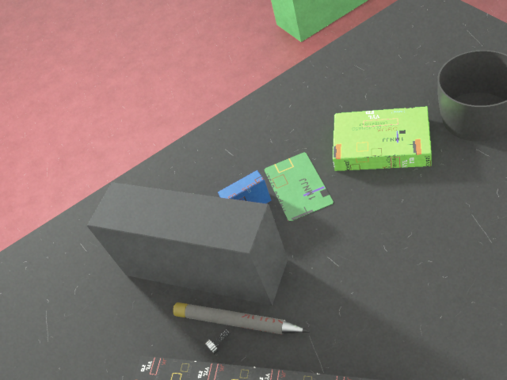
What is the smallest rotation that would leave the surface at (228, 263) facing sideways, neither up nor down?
approx. 0°
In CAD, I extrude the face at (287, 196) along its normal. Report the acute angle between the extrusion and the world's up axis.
approx. 0°
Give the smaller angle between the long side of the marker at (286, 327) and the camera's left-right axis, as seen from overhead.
approx. 16°
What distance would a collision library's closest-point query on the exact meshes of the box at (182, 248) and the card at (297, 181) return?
approx. 4.7 centimetres
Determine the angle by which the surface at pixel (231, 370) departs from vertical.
approx. 90°
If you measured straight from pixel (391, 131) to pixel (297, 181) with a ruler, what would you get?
approx. 12.1 centimetres
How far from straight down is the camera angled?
approx. 40°
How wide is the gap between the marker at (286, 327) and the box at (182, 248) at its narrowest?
approx. 1.6 centimetres
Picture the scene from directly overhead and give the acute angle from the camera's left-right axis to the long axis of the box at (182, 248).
approx. 19°
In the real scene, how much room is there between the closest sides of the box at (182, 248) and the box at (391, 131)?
approx. 12.5 centimetres
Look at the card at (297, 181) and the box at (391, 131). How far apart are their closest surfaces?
approx. 1.9 centimetres
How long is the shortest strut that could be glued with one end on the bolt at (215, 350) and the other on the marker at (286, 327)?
approx. 0.6 centimetres
